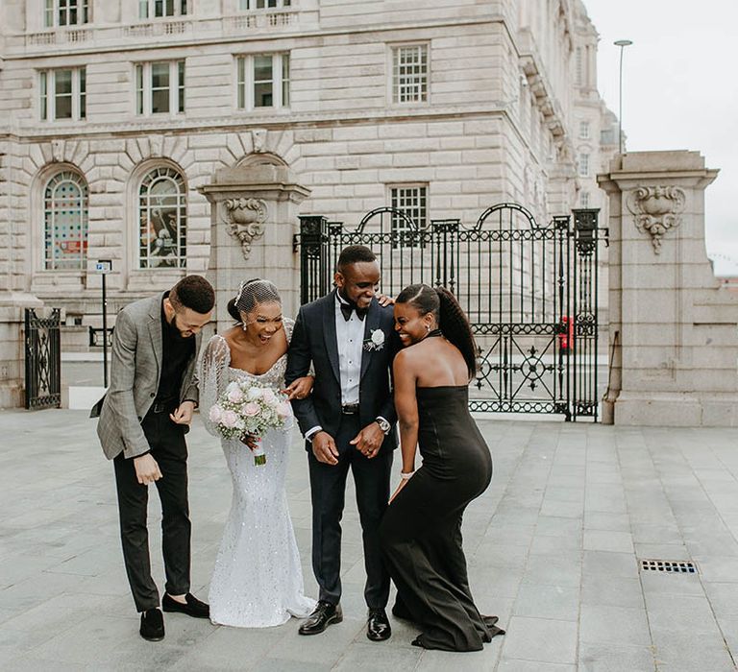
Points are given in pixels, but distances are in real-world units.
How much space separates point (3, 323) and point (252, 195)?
4721mm

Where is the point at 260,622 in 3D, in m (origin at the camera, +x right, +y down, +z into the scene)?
(-0.61, 1.61, 5.11)

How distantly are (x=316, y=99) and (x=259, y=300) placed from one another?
2810 cm

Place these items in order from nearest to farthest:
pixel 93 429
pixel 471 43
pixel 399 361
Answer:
pixel 399 361 → pixel 93 429 → pixel 471 43

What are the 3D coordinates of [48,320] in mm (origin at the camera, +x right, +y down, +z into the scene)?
(-5520, -273, 15711)

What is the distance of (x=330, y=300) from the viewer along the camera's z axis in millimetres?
5137

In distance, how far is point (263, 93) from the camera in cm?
3291

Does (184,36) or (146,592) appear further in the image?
(184,36)

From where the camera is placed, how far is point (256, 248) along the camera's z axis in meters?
14.6

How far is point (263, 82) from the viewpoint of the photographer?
108ft

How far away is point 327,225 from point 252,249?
131 centimetres

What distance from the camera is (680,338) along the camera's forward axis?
1314 centimetres

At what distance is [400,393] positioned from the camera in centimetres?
475

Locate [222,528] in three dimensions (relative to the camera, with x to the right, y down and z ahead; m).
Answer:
(-1.18, 1.55, 7.33)

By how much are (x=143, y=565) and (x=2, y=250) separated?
1260 inches

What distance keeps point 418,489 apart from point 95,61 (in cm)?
3323

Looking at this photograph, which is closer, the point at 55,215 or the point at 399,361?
the point at 399,361

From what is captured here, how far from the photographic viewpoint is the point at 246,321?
5066 mm

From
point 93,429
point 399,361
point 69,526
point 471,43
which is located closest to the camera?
point 399,361

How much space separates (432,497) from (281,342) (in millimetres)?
1301

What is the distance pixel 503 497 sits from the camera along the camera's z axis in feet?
28.1

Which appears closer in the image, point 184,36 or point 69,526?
point 69,526

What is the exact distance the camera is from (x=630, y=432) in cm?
1262
